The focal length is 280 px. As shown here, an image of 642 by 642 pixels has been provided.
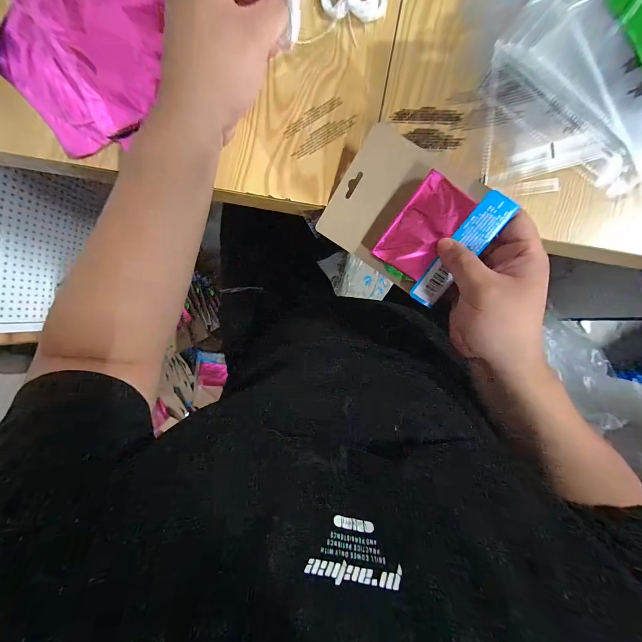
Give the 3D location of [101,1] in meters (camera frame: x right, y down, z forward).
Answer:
(-0.236, -0.344, 0.304)

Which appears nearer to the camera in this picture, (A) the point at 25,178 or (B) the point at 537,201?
(B) the point at 537,201

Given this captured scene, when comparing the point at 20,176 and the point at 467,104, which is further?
the point at 20,176

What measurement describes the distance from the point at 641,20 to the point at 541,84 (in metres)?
0.10

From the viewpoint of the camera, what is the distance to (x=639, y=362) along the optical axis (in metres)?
0.91

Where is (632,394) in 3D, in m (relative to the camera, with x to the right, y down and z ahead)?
(0.599, 0.141, 0.543)

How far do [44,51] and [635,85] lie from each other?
1.975ft

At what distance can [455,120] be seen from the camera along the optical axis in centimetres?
28.5

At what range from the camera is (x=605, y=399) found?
1.887 ft

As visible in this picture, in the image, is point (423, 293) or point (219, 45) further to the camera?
point (423, 293)

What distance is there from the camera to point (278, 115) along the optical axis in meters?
0.30

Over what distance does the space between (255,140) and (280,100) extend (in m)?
0.05

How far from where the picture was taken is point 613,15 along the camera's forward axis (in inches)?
10.52

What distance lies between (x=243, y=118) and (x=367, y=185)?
15.1 centimetres

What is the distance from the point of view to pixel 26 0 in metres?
0.30

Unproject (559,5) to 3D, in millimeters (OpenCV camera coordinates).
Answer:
(227, -300, 269)

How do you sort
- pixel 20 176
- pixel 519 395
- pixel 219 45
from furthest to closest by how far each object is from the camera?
pixel 20 176, pixel 519 395, pixel 219 45

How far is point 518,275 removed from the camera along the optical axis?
0.23 meters

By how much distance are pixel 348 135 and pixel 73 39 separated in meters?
0.32

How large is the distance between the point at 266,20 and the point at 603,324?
1.33 m

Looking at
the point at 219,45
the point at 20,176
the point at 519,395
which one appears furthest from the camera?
the point at 20,176

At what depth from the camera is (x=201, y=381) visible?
768mm

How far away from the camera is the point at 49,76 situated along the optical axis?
304 mm
